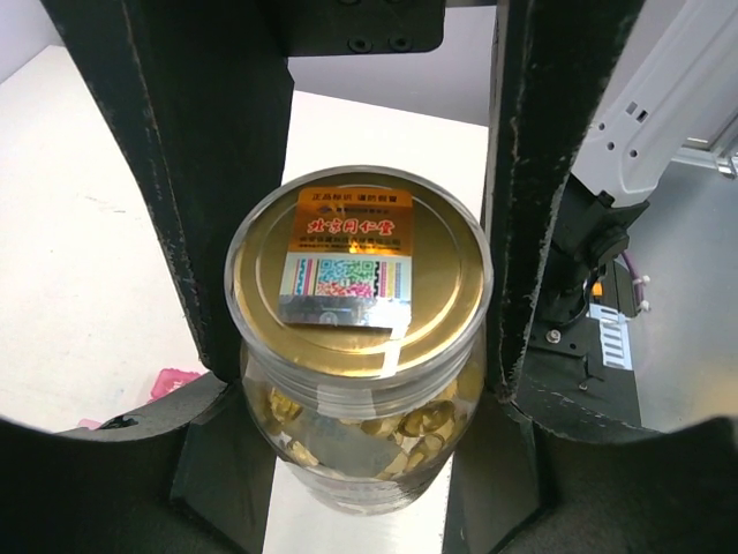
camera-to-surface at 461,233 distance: 8.0 cm.
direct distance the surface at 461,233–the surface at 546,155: 2.0 cm.
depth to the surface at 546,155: 6.4 cm.
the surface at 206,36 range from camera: 7.8 cm.
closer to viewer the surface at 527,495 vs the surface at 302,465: The surface at 527,495.
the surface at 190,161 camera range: 8.0 cm.
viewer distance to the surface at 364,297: 7.4 cm.
